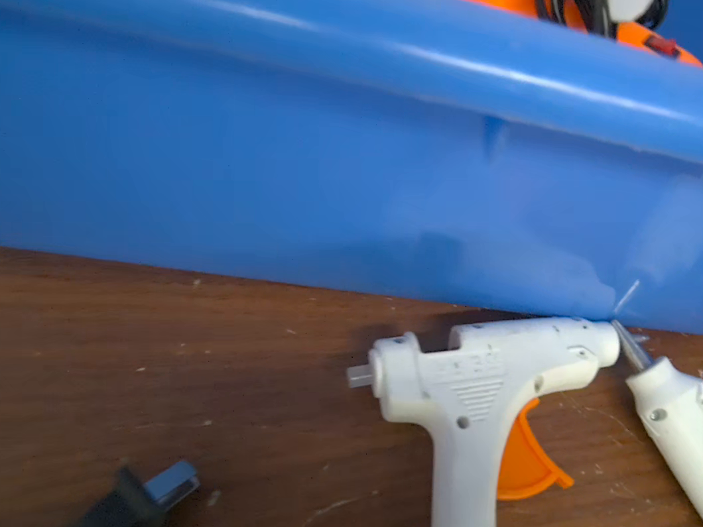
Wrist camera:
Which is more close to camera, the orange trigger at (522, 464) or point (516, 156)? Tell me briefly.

Should be point (516, 156).

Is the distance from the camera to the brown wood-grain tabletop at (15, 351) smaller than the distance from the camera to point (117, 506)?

nope

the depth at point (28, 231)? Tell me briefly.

Roughly 165 mm from the viewpoint.

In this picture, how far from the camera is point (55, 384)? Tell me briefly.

Looks like 170 mm.

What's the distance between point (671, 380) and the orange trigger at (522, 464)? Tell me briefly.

Roughly 70 mm.

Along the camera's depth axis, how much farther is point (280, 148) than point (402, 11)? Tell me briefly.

It's 34 mm farther away.

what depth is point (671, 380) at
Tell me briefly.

Its depth is about 153 mm.

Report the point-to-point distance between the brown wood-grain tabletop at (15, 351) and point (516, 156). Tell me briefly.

The distance is about 173 mm.

